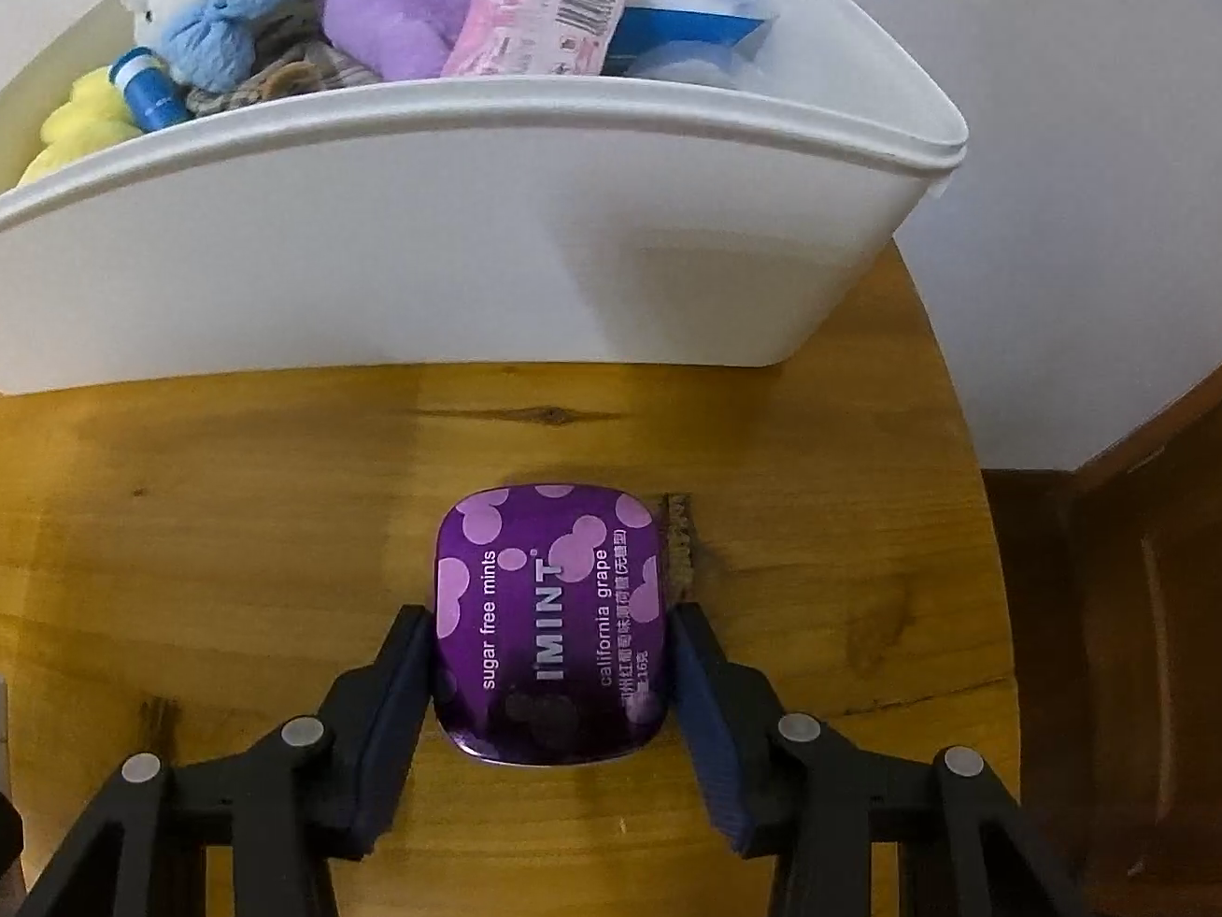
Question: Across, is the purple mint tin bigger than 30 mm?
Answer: yes

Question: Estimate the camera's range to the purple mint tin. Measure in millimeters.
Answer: about 98 mm

